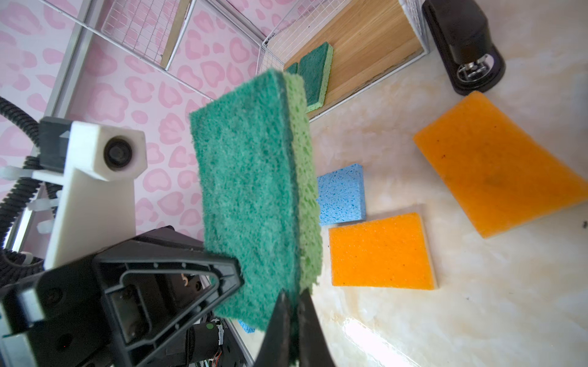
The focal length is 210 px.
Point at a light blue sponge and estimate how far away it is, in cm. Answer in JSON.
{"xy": [341, 198], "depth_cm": 29.3}
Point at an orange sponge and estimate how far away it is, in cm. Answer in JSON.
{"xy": [378, 250], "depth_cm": 23.3}
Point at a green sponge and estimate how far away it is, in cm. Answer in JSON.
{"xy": [313, 69], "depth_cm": 37.8}
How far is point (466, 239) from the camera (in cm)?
19.5
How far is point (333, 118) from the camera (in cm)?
36.1
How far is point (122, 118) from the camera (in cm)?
54.6
